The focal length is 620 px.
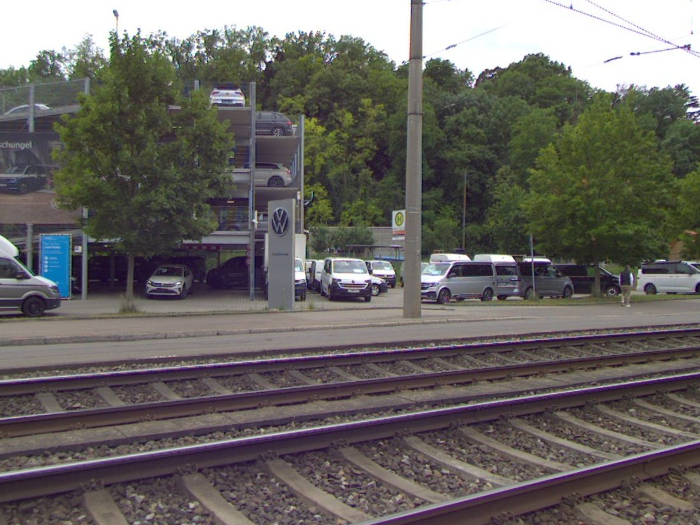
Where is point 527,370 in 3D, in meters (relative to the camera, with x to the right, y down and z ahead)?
(2.13, 1.27, 8.08)

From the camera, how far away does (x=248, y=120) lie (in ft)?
102

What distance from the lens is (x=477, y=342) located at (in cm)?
1081

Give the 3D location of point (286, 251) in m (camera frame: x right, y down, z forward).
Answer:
(-2.18, -0.37, 20.80)

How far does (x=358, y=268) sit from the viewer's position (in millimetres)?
29573

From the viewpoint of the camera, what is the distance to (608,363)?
894 cm

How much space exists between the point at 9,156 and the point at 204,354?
22.8 m

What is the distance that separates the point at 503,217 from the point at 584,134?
26.1 m

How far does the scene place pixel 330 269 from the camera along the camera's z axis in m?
29.5

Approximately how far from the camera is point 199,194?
18770 mm

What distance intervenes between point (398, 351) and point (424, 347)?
1.94 feet

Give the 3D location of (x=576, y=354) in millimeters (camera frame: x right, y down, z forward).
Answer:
(3318, 1318, 9936)

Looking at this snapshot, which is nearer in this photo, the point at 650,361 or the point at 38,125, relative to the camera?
the point at 650,361

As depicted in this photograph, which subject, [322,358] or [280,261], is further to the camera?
[280,261]

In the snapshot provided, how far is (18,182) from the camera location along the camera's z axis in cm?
2624

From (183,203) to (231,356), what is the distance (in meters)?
10.4

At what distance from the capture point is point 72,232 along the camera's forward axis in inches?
1055

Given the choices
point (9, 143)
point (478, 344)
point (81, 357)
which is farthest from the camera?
point (9, 143)

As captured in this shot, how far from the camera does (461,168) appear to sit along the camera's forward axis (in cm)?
7951

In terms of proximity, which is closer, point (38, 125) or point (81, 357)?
point (81, 357)

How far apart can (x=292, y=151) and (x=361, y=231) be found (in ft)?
80.6

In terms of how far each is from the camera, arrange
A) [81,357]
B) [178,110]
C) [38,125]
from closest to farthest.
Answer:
[81,357] < [178,110] < [38,125]

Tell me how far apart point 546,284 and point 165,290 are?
1981cm
